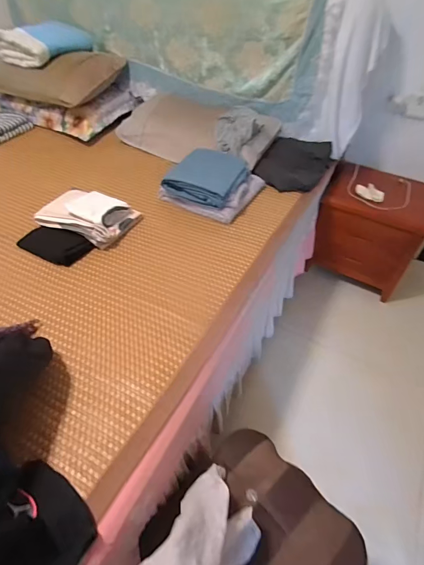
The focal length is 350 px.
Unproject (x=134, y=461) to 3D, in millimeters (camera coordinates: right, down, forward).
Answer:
(-163, 377, 728)

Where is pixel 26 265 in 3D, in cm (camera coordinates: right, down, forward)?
(-59.7, -5.4, 111.0)

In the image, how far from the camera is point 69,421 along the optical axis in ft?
2.531

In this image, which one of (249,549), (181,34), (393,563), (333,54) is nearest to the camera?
(249,549)

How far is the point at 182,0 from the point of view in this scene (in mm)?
1493

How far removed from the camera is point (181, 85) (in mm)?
1748

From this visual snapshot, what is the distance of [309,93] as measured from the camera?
56.73 inches

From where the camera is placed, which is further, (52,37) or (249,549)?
(52,37)

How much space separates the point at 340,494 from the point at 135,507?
2.747ft

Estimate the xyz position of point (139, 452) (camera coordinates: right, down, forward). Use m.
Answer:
(-0.155, 0.364, 0.739)

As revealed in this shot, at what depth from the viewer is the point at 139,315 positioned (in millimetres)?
982

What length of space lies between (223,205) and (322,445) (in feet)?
3.242

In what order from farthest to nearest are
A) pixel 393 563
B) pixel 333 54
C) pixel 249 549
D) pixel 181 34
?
pixel 181 34 > pixel 333 54 > pixel 393 563 > pixel 249 549

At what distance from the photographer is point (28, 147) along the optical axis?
1664mm

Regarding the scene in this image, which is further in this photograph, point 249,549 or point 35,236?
point 35,236

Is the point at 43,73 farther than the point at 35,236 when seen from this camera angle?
Yes

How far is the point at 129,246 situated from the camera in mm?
1181

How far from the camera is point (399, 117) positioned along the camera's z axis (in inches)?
62.12

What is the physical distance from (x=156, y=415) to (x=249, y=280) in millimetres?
455

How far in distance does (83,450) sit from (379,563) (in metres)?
1.014

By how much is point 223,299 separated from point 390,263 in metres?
0.995

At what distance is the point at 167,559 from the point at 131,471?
1.216 feet

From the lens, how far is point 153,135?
5.373ft
